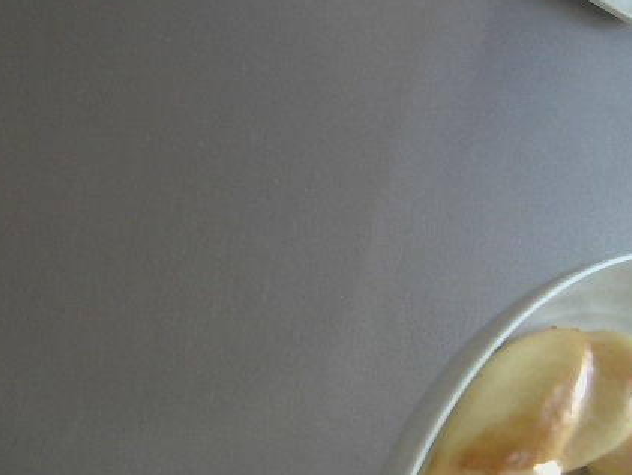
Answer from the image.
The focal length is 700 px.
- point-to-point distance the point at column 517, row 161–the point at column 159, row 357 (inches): 9
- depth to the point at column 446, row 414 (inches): 6
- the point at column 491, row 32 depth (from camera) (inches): 16
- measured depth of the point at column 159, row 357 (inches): 13
